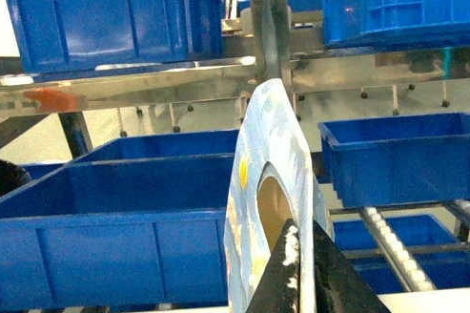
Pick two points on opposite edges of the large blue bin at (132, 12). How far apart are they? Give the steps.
True span ≈ 48.9 cm
Opposite edges: (12, 24), (219, 5)
Span in the image = √((219 - 12)² + (24 - 5)²) = 208 px
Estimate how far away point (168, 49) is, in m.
0.71
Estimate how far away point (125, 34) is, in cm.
70.1
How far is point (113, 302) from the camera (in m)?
0.64
